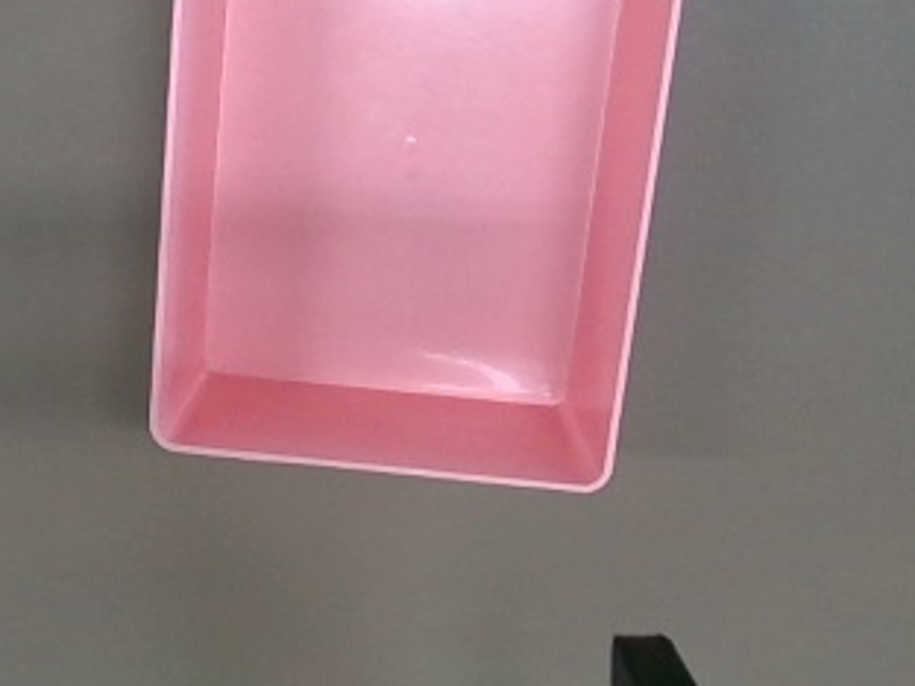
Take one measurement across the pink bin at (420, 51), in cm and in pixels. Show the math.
Physical size ~ 24.7 cm
Opposite edges: (167, 128), (652, 172)
Apparent size = sqrt((652 - 167)**2 + (172 - 128)**2) = 487 px
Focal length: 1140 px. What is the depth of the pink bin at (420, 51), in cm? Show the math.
Distance from the camera = focal length * physical size / apparent size = 1140 * 24.7 / 487 = 57.8 cm
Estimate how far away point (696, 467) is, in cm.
68.7
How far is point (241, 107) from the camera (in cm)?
65.4
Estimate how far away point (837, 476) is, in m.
0.685
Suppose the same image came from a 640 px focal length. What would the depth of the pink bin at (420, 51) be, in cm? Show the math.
Distance from the camera = focal length * physical size / apparent size = 640 * 24.7 / 487 = 32.5 cm
